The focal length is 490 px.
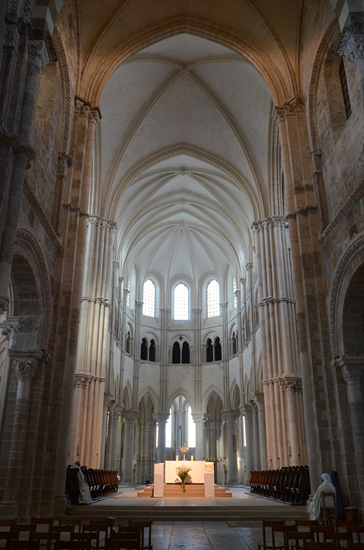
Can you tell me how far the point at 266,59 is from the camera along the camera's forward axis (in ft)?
59.5

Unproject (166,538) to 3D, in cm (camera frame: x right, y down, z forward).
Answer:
(-31, 528, 991)

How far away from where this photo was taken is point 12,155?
9.34 m

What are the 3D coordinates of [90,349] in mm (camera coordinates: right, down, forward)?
(-4338, 3522, 23438)

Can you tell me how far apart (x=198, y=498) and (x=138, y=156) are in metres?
17.2

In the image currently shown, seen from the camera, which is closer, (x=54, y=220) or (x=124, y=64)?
(x=54, y=220)

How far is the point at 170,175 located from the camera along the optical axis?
3055 centimetres

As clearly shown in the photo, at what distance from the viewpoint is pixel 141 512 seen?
13914 millimetres

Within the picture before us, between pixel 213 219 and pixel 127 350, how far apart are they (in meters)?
11.2

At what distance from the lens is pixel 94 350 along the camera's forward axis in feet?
77.3

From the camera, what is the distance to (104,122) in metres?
23.6

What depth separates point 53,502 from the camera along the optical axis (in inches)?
496

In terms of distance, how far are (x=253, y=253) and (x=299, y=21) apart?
558 inches

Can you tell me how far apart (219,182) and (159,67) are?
9105 millimetres

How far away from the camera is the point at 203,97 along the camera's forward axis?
80.5 ft

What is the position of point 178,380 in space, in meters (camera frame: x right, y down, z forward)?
(-0.28, 8.11, 37.91)

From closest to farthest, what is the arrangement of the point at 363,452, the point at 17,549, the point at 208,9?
the point at 17,549, the point at 363,452, the point at 208,9

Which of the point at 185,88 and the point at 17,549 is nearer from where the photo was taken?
the point at 17,549

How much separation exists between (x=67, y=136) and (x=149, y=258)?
23.5 m

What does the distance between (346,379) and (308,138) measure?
318 inches

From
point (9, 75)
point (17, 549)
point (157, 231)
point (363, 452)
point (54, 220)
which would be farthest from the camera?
point (157, 231)

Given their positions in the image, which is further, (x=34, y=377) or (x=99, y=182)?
(x=99, y=182)

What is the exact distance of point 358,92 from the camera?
42.1ft
